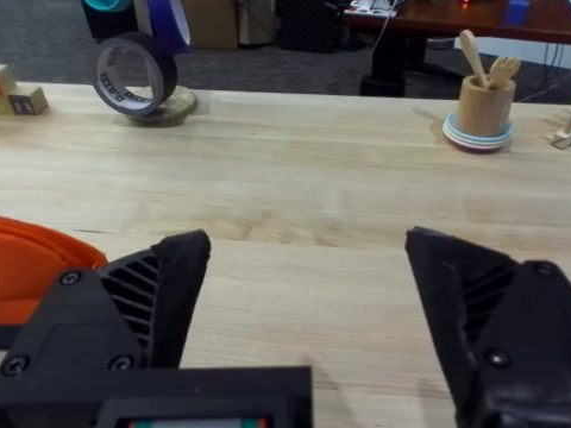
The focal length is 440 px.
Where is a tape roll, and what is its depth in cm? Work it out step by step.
Location: (139, 43)
Opposite edges: (135, 32), (135, 114)
Apparent size = 114 − 32 = 82 px
Actual size ≈ 9.7 cm
Depth = focal length × actual size / apparent size = 440 × 9.7 / 82 = 52.0 cm
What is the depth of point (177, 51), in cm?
53.8
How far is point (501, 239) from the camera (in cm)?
40.8
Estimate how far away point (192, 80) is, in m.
2.752
